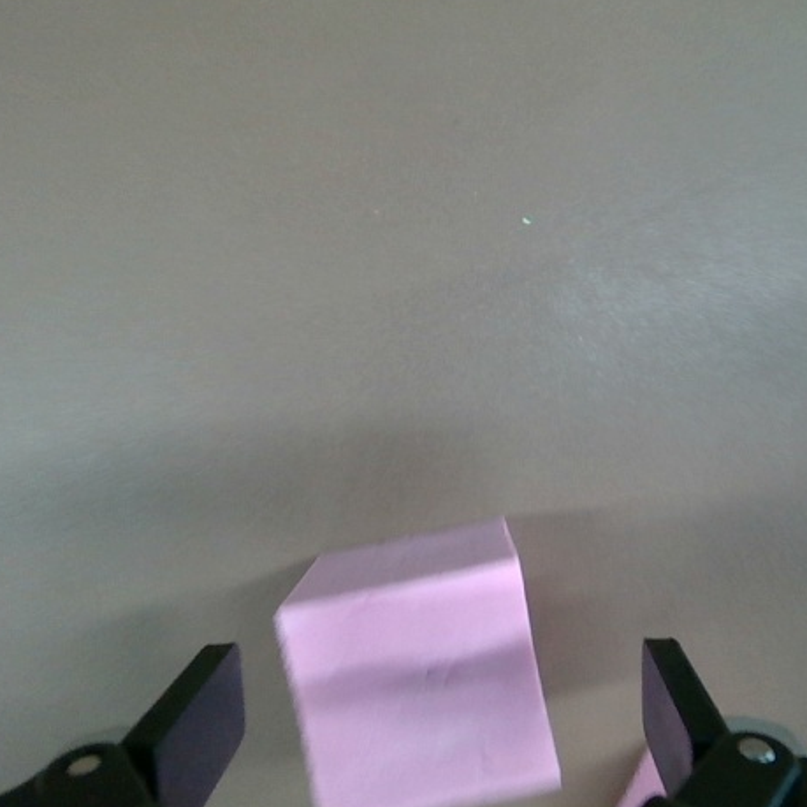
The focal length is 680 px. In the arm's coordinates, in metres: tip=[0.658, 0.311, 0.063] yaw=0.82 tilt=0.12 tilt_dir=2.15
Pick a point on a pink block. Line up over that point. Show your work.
Pink block: at (422, 693)
Spot straight below the gripper: (443, 639)
Offset right in the picture ≈ -0.005 m
Offset up in the picture ≈ -0.013 m
Picture right, in the arm's axes = (cos(yaw), sin(yaw)) = (cos(0.82), sin(0.82)) = (0.682, 0.731)
Picture up, in the arm's axes = (-sin(yaw), cos(yaw)) = (-0.731, 0.682)
Move = offset right * picture right + offset up * picture up = -0.005 * (0.682, 0.731) + (-0.013) * (-0.731, 0.682) = (0.006, -0.013) m
Goal = tip + move = (0.658, 0.311) + (0.006, -0.013) = (0.664, 0.298) m
Distance to move = sqrt(0.006^2 + (-0.013)^2) = 0.014 m
Lined up already (within 0.02 m)? 0.014 < 0.02, so yes
